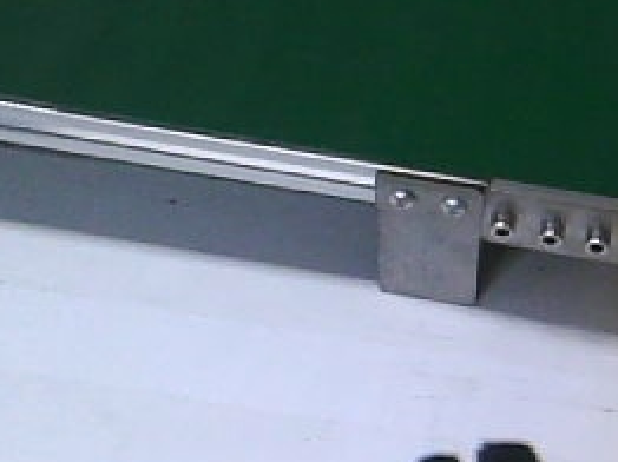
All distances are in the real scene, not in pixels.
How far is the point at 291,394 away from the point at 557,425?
0.09m

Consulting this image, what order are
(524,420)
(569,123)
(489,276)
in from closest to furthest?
(569,123), (524,420), (489,276)

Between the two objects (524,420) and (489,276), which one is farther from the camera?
(489,276)

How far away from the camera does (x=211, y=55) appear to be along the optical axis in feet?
1.21

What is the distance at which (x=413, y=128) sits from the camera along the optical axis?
35.0 cm

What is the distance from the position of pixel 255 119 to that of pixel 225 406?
0.10 metres

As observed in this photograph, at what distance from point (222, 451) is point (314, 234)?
0.280ft

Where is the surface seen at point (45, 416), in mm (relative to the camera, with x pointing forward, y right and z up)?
(386, -82, -59)

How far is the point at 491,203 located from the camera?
13.43 inches

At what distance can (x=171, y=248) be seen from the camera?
1.371 feet

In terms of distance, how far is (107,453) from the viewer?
377 mm

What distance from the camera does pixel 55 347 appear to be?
39.9cm

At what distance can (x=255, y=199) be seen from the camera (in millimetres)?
427

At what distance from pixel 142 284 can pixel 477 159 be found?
0.13 m

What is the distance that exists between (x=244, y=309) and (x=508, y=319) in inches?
3.55

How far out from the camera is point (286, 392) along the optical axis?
38.4 centimetres

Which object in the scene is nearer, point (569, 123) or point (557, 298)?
point (569, 123)

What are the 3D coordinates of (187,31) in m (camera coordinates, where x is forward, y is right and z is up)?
(0.376, -0.038, 0.063)

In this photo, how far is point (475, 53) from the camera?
364 mm

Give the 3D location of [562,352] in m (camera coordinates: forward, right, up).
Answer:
(0.383, 0.085, -0.041)

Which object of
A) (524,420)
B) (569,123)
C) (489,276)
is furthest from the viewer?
(489,276)

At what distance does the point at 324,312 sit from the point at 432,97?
8.8 centimetres

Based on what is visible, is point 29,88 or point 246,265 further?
point 246,265
